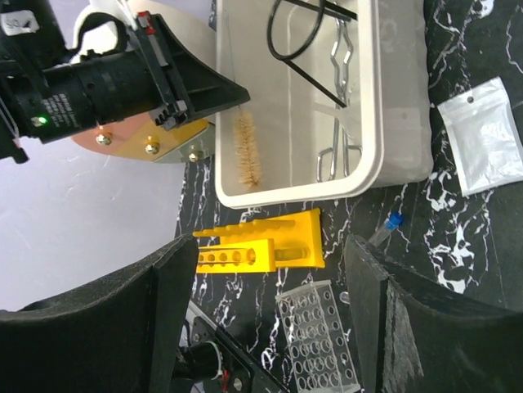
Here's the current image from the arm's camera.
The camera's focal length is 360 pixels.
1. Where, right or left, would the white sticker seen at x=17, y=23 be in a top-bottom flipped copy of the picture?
Left
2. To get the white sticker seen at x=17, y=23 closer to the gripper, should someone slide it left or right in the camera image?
Right
